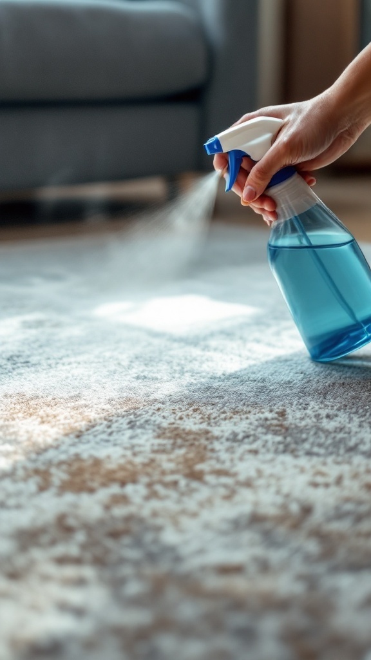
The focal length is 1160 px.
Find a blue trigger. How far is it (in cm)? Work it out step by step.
Location: (234, 166)
Opposite edges: (227, 192), (237, 149)
Size in the image = √((237 − 227)² + (192 − 149)²) = 44 px
Actual size ≈ 4.8 cm
Distance = focal length × actual size ÷ size in the image = 1160 × 4.8 ÷ 44 = 126.5 cm
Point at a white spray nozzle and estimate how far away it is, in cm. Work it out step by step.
Location: (250, 136)
Opposite edges: (220, 144), (281, 126)
Size in the image = √((281 − 220)² + (144 − 126)²) = 64 px
Actual size ≈ 6.8 cm
Distance = focal length × actual size ÷ size in the image = 1160 × 6.8 ÷ 64 = 123.2 cm
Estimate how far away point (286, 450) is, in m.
1.062
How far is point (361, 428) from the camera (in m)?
1.106
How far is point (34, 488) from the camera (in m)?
1.002
